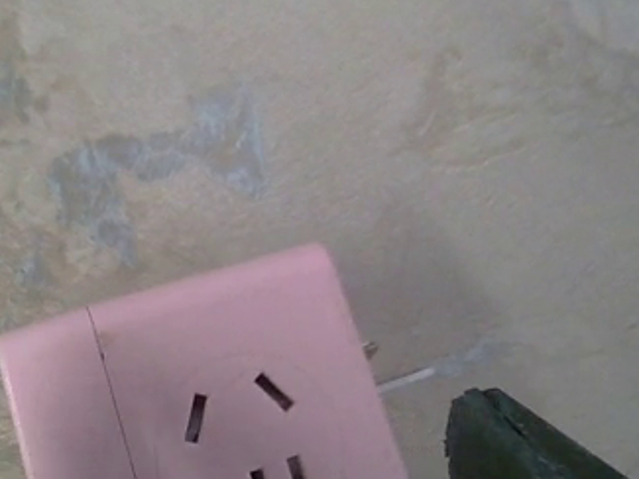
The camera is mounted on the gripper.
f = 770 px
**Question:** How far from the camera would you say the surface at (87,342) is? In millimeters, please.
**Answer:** Around 121 mm

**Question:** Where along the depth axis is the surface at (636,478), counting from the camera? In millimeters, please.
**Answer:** Around 218 mm

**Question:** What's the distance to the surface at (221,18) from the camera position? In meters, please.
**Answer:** Around 0.204 m

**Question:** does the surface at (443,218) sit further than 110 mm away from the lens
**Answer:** Yes

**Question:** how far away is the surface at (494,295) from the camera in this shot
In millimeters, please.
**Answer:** Around 215 mm

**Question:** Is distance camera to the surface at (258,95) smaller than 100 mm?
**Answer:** No

